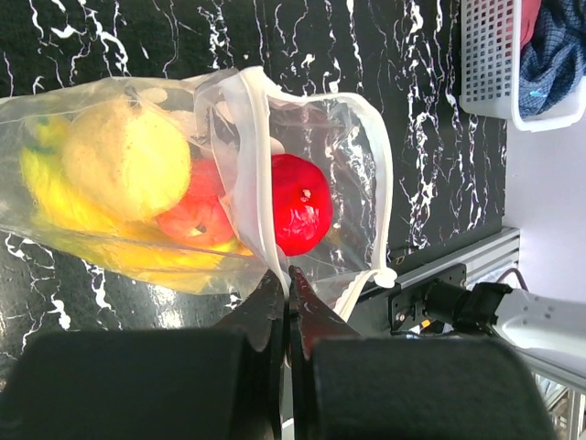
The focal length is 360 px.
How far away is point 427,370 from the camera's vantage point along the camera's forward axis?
33mm

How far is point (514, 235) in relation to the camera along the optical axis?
753 mm

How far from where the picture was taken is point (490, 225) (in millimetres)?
708

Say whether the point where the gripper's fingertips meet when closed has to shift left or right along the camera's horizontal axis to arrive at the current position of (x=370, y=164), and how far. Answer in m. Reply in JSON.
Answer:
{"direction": "right", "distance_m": 0.052}

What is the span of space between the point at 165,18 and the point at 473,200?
22.57 inches

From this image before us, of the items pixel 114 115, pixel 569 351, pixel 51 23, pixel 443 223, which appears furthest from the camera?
pixel 443 223

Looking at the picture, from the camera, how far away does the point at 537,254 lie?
29.64 inches

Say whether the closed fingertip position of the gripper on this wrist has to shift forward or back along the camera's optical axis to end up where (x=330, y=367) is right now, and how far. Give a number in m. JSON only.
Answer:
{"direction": "back", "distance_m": 0.116}

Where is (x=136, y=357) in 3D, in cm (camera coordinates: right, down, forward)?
(-1.5, 1.2, 3.3)

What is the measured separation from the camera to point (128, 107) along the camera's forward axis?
20.0 centimetres

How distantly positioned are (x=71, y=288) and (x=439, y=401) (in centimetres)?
35.8

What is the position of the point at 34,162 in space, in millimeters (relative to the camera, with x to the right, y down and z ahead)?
(-157, -37, 214)

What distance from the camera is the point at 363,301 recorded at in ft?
1.715

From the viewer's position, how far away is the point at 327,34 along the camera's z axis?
1.401 ft

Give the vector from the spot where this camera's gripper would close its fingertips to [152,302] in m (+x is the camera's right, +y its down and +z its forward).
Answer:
(-0.141, 0.061, 0.208)

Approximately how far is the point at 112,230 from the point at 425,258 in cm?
50.9

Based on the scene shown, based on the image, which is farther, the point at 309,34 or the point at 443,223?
the point at 443,223

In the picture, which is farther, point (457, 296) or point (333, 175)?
point (457, 296)

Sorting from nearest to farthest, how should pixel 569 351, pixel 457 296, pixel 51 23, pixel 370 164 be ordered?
pixel 370 164, pixel 51 23, pixel 569 351, pixel 457 296

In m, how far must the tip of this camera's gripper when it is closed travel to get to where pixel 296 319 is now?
0.060

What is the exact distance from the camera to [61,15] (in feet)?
0.937

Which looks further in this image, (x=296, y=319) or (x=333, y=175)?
(x=333, y=175)

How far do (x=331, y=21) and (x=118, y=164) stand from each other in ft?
1.126

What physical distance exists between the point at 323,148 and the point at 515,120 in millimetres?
397

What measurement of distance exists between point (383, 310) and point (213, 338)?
54.7 cm

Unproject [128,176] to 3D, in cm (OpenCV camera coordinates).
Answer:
(-9.3, -2.6, 20.0)

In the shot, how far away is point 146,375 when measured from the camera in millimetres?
32
